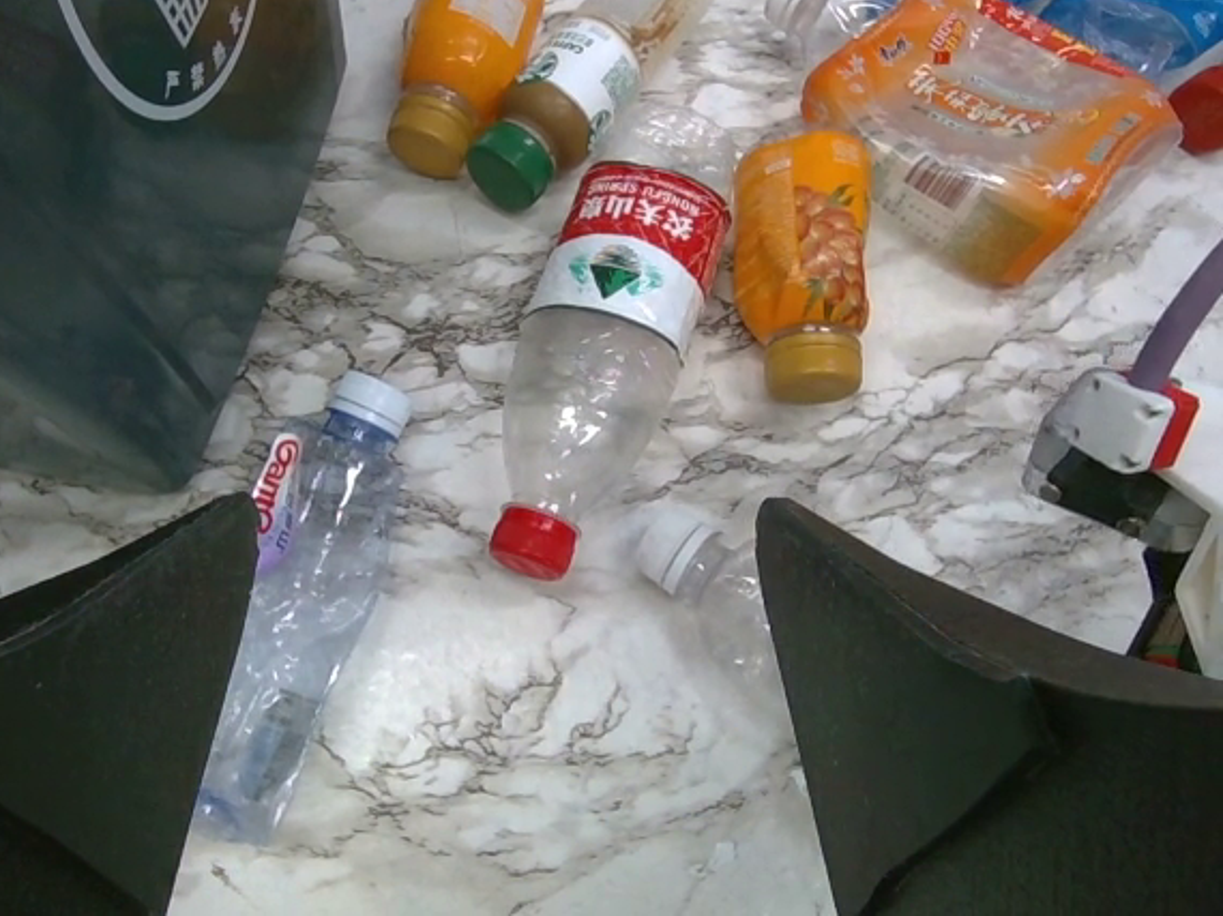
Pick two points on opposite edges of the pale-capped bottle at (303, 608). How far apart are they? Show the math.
True size: about 17.3 cm
Opposite edges: (262, 842), (345, 375)
Size in the image = sqrt((345 - 262)^2 + (842 - 375)^2) = 474 px
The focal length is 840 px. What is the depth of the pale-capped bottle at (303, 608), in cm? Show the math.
Distance from the camera = focal length * true size / size in the image = 840 * 17.3 / 474 = 30.7 cm
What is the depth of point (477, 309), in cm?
40.0
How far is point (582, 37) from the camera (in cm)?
40.1
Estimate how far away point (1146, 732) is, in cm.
5.3
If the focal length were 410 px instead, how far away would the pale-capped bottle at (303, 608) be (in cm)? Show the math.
Distance from the camera = focal length * true size / size in the image = 410 * 17.3 / 474 = 15.0 cm
